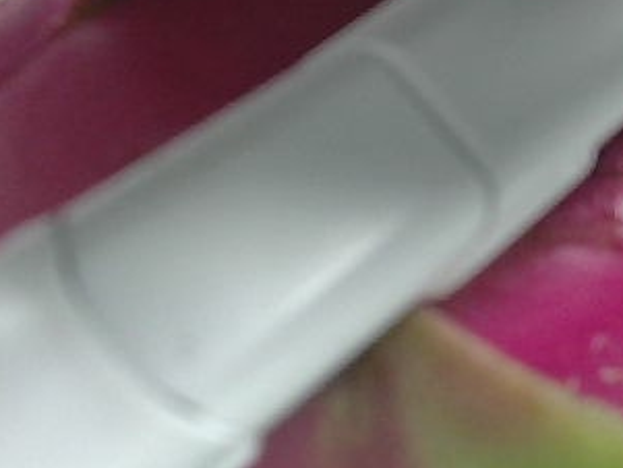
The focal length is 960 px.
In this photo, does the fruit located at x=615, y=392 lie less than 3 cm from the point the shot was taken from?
Nope
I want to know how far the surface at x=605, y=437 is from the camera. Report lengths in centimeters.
About 7.7 cm.
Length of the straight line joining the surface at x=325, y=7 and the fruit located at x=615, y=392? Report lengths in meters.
roughly 0.045 m
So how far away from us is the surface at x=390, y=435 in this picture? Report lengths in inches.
Roughly 3.1 in.
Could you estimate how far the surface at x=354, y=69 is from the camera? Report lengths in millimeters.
It's roughly 71 mm from the lens.
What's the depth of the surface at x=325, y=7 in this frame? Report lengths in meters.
Around 0.093 m.
